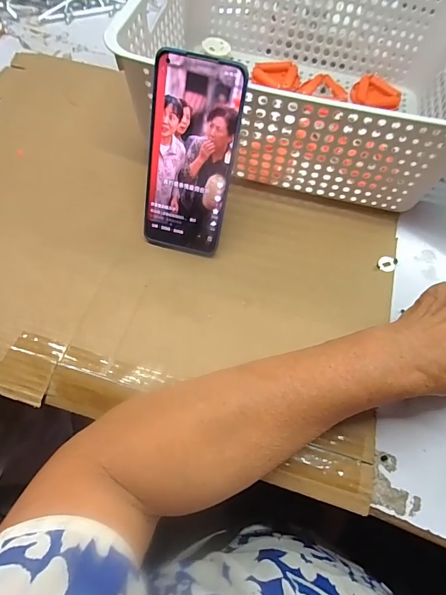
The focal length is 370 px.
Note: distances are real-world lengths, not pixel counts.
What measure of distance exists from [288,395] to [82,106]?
0.434 metres

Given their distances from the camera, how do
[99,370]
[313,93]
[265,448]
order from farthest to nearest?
[313,93], [99,370], [265,448]

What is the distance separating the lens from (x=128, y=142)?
42.9 centimetres

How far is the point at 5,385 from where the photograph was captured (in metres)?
0.313

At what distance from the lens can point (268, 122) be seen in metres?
0.332

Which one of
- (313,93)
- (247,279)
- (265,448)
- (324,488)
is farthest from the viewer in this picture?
(313,93)

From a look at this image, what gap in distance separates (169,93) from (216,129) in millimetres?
47

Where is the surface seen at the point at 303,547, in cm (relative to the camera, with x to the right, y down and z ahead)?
(7.9, 24.5, 36.2)

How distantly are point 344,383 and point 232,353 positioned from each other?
10.7 cm

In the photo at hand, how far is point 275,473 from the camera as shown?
293 mm

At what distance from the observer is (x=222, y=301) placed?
1.152ft

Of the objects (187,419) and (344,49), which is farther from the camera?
(344,49)

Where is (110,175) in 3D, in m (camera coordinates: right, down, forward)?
(-0.125, -0.135, 0.409)

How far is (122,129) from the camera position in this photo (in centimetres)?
43.9

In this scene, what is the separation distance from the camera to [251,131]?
34.5 centimetres

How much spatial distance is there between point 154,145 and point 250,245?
131 mm

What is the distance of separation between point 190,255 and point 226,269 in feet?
0.130

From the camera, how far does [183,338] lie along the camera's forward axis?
13.15 inches

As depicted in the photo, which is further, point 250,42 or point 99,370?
point 250,42

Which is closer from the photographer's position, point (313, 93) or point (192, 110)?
point (192, 110)

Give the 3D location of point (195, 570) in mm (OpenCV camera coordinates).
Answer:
(-22, 223, 301)

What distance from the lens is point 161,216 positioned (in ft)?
1.177

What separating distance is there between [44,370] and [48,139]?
27.9cm
